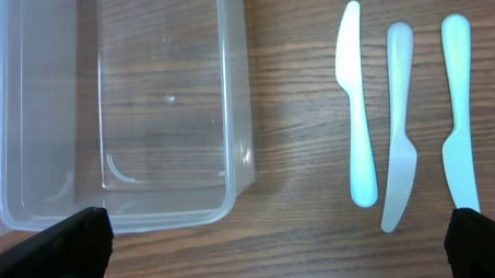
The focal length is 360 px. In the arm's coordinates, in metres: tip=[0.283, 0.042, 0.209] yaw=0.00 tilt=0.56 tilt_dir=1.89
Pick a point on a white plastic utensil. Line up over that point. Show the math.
White plastic utensil: at (348, 54)
Spot straight below the gripper: (323, 162)
Offset right in the image ≈ 0.022 m
Offset up in the image ≈ 0.095 m
Image right, in the arm's axes = (cos(yaw), sin(yaw)) = (cos(0.00), sin(0.00)) = (1.000, 0.000)
Image up, in the arm's axes = (-sin(yaw), cos(yaw)) = (0.000, 1.000)
Move = offset right · image right + offset up · image up = 0.022 · (1.000, 0.000) + 0.095 · (0.000, 1.000) = (0.022, 0.095) m
Goal = tip + move = (0.283, 0.042) + (0.022, 0.095) = (0.305, 0.137) m
Length of the move = √(0.022² + 0.095²) = 0.098 m
Lined up already (within 0.02 m)? 0.098 ≥ 0.02, so no
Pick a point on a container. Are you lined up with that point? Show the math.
Container: at (125, 134)
Spot straight below the gripper: (323, 162)
Offset right in the image ≈ -0.199 m
Offset up in the image ≈ 0.024 m
Image right, in the arm's axes = (cos(yaw), sin(yaw)) = (cos(0.00), sin(0.00)) = (1.000, 0.000)
Image up, in the arm's axes = (-sin(yaw), cos(yaw)) = (0.000, 1.000)
Move = offset right · image right + offset up · image up = -0.199 · (1.000, 0.000) + 0.024 · (0.000, 1.000) = (-0.199, 0.024) m
Goal = tip + move = (0.283, 0.042) + (-0.199, 0.024) = (0.084, 0.066) m
Length of the move = √((-0.199)² + 0.024²) = 0.200 m
Lined up (within 0.02 m)? 0.200 ≥ 0.02, so no
